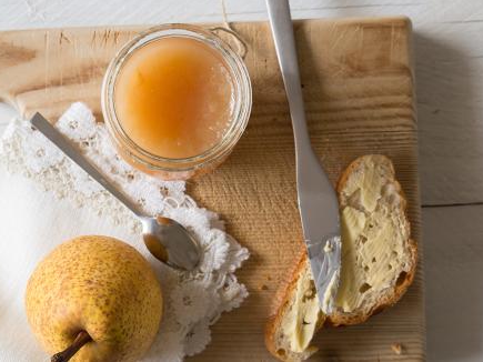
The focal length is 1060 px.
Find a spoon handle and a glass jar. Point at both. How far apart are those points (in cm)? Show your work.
Spoon handle: at (80, 160), depth ≈ 61.3 cm
Glass jar: at (223, 139), depth ≈ 57.1 cm
Difference across the image ≈ 8.2 cm
Depth difference = 61.3 − 57.1 = 4.2 cm
Distance = √(difference across the image² + depth difference²) = √(8.2² + 4.2²) = 9.2 cm
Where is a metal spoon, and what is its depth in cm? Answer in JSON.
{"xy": [152, 229], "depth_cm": 60.8}
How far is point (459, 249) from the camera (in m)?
0.641
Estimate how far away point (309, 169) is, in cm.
61.0
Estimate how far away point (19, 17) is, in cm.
64.2
